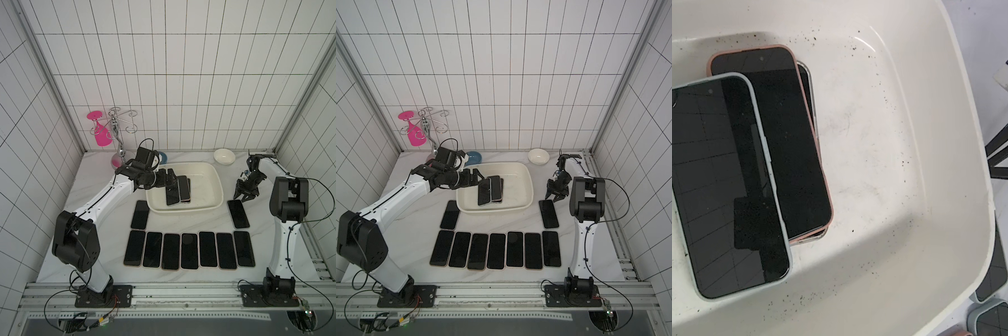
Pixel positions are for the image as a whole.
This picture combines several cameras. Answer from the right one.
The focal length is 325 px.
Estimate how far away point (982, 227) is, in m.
0.310
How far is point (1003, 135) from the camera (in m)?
0.342
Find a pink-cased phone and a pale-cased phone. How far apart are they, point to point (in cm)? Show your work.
Pink-cased phone: at (788, 138), depth ≈ 26.7 cm
Pale-cased phone: at (721, 184), depth ≈ 24.1 cm
Offset across the image ≈ 6.0 cm
Depth offset = 26.7 − 24.1 = 2.6 cm
Straight-line distance = √(offset across the image² + depth offset²) = √(6.0² + 2.6²) = 6.5 cm
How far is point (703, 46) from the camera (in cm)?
26.5
